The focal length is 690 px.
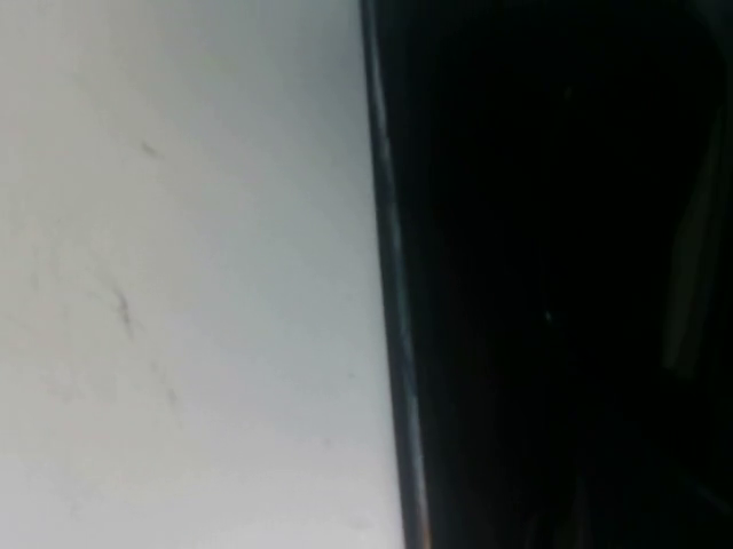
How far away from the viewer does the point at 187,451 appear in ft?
0.556

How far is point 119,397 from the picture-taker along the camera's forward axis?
167 mm

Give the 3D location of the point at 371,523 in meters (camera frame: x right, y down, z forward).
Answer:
(0.002, 0.058, 0.173)

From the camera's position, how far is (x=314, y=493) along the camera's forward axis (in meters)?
0.172

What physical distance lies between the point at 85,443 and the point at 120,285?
1.58 inches

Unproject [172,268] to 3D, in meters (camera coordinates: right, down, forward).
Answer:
(-0.044, -0.005, 0.162)

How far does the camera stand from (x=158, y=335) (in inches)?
6.48

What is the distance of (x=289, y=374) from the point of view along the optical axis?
0.546ft

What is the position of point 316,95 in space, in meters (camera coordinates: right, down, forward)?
(-0.011, -0.043, 0.154)

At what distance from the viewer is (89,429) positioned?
16.8 centimetres

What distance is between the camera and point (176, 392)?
16.7 centimetres

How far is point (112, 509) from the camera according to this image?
6.77 inches

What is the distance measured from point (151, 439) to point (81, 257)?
0.152 feet

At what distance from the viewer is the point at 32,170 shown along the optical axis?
0.158 m

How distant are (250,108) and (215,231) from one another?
1.14 inches

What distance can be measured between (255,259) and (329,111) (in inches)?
1.48

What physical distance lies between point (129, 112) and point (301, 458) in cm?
9.0
